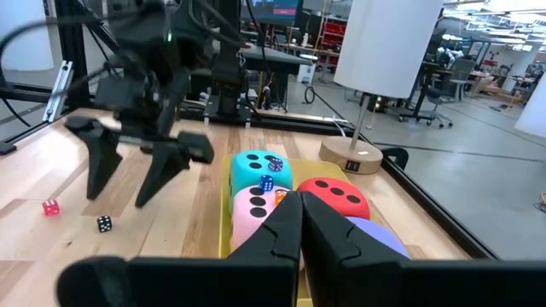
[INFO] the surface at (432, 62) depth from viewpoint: 431.0 cm.
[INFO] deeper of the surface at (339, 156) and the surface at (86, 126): The surface at (339, 156).
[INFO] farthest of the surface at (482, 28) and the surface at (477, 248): The surface at (482, 28).
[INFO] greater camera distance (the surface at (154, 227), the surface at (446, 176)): The surface at (446, 176).
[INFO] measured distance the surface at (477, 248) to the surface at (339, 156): 28.3 cm.
